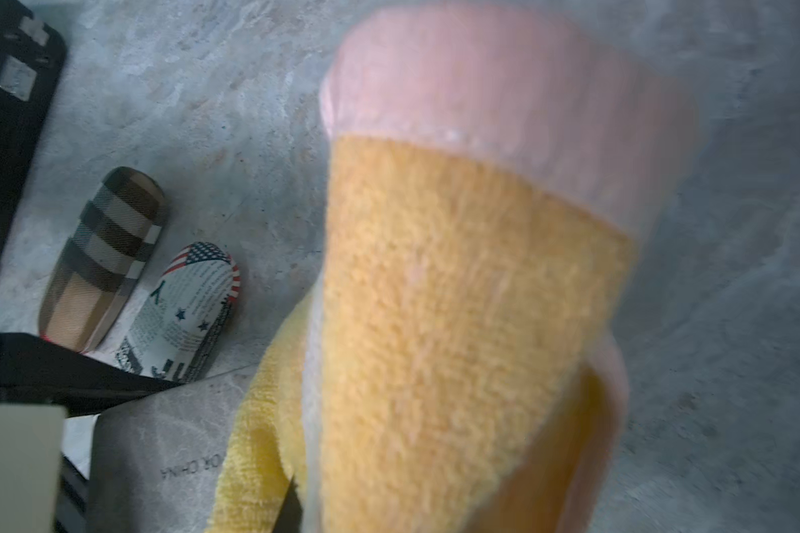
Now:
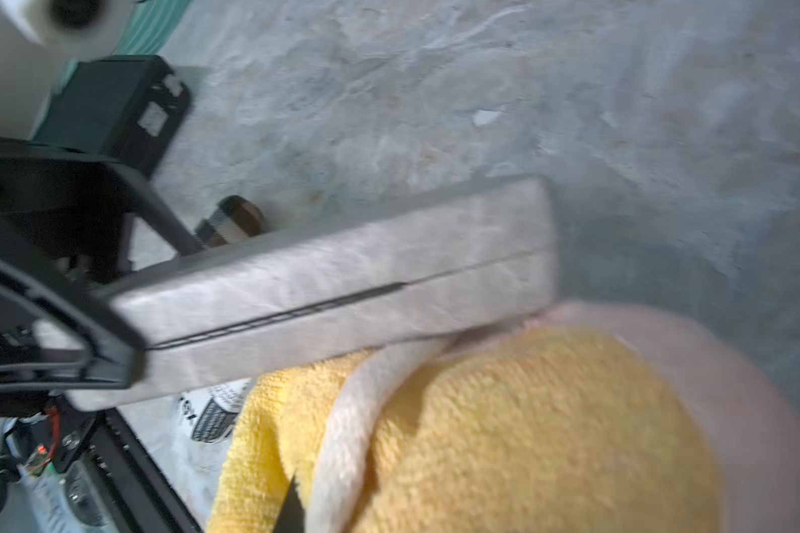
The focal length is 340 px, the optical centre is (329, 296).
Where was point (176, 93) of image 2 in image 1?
[42, 42]
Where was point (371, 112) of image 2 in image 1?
[272, 42]
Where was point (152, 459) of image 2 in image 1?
[83, 476]
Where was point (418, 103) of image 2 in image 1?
[324, 24]
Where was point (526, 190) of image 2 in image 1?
moved
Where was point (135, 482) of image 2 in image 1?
[67, 504]
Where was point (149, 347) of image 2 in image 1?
moved
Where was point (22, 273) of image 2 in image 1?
moved
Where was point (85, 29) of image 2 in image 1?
moved
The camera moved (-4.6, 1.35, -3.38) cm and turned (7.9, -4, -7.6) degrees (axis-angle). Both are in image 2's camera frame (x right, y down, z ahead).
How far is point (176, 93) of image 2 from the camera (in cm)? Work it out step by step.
Same point in image 1: (42, 42)
Lens distortion: small, but non-square pixels can throw off triangulation
Depth: about 46.1 cm
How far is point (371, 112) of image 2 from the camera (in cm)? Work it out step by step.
Same point in image 1: (272, 42)
Lens distortion: small, but non-square pixels can throw off triangulation
Depth: about 34.8 cm
